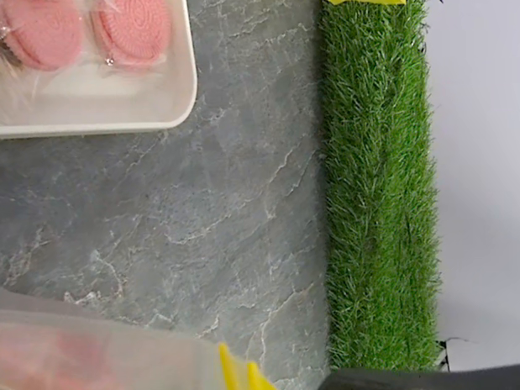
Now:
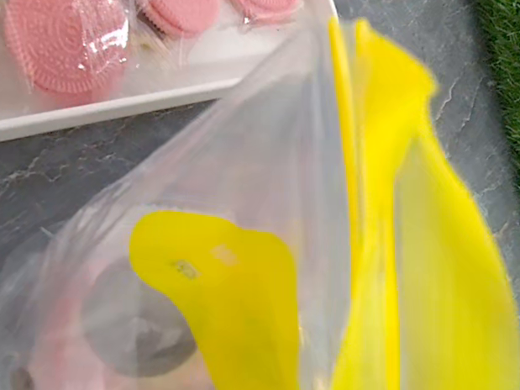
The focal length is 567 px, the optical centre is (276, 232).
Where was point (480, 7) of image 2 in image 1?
[324, 88]
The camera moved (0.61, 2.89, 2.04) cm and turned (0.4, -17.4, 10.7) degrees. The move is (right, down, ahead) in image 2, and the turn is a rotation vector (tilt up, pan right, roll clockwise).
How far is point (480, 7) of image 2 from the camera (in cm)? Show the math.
In image 1: (324, 88)
Lens distortion: small, but non-square pixels can throw off triangulation
Estimated depth ~ 42.8 cm
